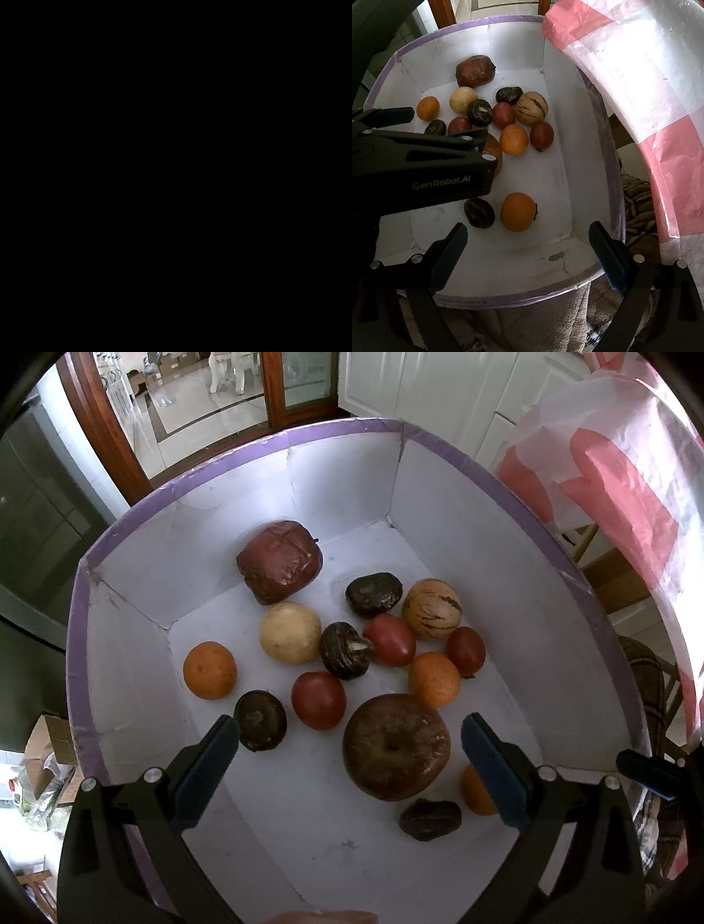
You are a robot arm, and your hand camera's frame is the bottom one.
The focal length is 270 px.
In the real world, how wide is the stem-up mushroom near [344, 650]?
approx. 0.036 m

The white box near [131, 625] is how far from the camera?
approx. 0.139 m

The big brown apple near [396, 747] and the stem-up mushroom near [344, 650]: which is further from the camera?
the stem-up mushroom

